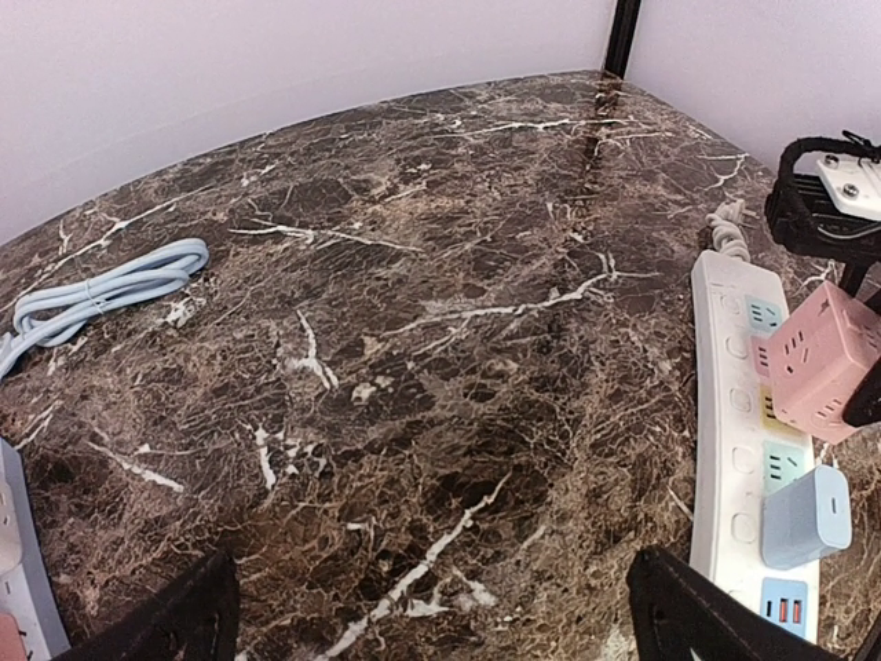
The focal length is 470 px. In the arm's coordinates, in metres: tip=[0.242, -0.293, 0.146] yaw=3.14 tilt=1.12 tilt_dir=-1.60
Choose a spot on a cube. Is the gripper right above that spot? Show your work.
Cube: at (822, 355)
Spot straight below the gripper: (424, 629)
Gap right in the picture ≈ 0.196 m
Gap up in the picture ≈ 0.086 m
Picture right, in the arm's axes = (cos(yaw), sin(yaw)) = (cos(3.14), sin(3.14)) = (-1.000, 0.002)
Picture up, in the arm's axes = (-sin(yaw), cos(yaw)) = (-0.002, -1.000)
Move = gap right × picture right + gap up × picture up = 0.196 × (-1.000, 0.002) + 0.086 × (-0.002, -1.000) = (-0.196, -0.086) m
Target = tip + move = (0.242, -0.293) + (-0.196, -0.086) = (0.046, -0.379) m
Length of the move = √((-0.196)² + (-0.086)²) = 0.214 m
Lined up (within 0.02 m)? 0.214 ≥ 0.02, so no
